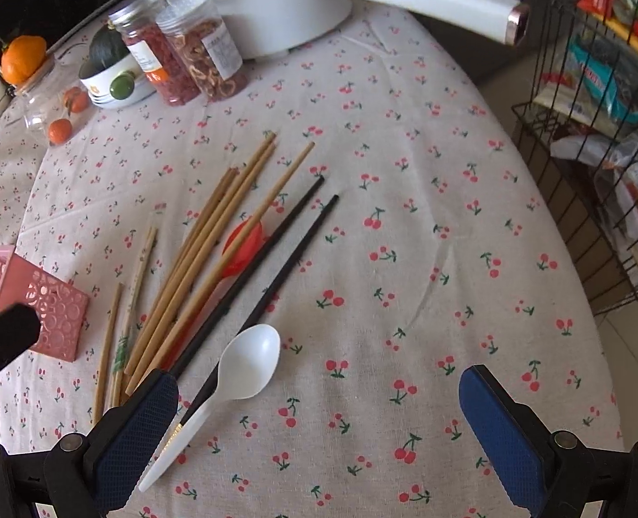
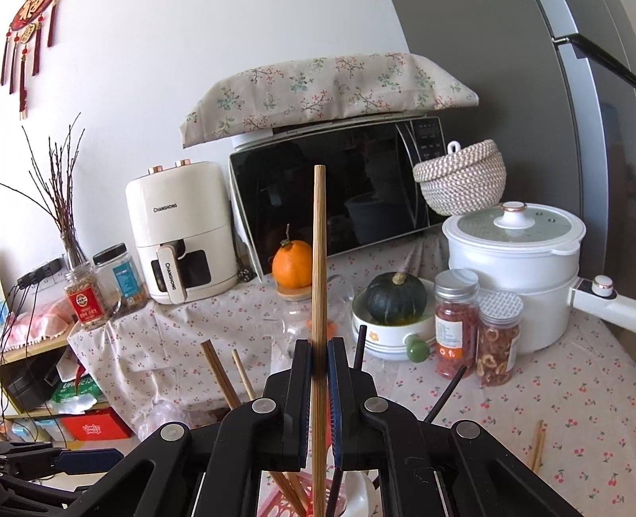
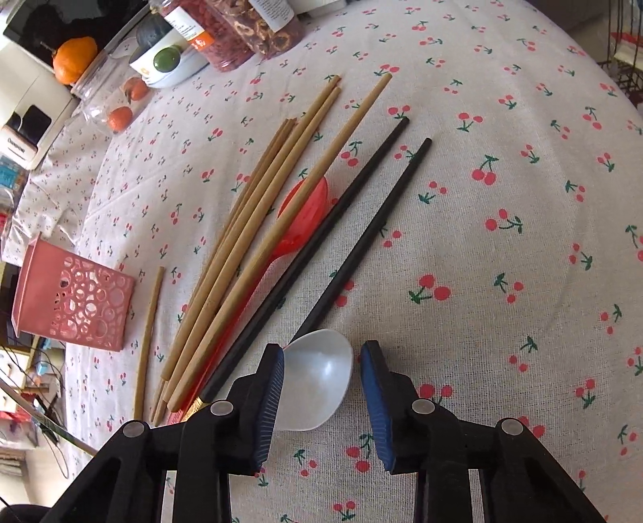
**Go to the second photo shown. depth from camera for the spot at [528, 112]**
466 mm

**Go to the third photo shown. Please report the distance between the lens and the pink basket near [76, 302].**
170 mm

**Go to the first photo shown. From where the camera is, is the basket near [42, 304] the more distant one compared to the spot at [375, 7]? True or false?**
false

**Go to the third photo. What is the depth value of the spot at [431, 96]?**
149 mm

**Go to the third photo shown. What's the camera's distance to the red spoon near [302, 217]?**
153 mm

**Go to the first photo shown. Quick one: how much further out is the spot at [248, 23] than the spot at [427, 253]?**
70 mm

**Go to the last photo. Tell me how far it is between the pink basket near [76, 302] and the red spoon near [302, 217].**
188 mm

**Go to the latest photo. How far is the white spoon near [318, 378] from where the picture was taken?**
126 mm

